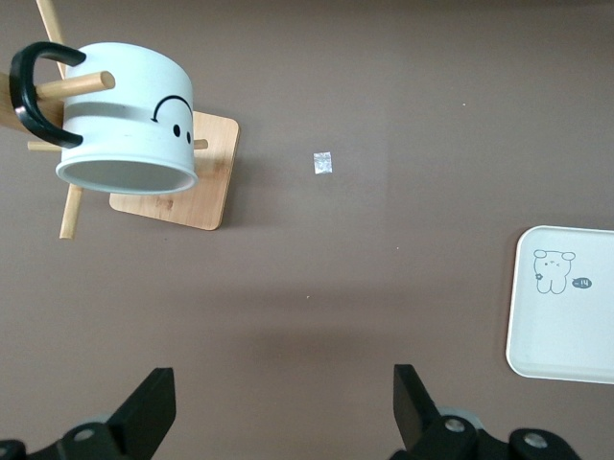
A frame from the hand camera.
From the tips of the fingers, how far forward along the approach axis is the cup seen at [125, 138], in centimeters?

8.6 cm

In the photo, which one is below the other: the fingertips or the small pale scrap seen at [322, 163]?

the fingertips

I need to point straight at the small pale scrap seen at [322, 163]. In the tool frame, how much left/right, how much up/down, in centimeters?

2.8 cm to the right, 13.0 cm up

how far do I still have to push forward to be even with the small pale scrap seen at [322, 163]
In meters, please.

0.379 m

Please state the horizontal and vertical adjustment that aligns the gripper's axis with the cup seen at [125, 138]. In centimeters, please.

11.0 cm to the left, 11.7 cm up

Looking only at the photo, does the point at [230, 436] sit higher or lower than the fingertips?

lower

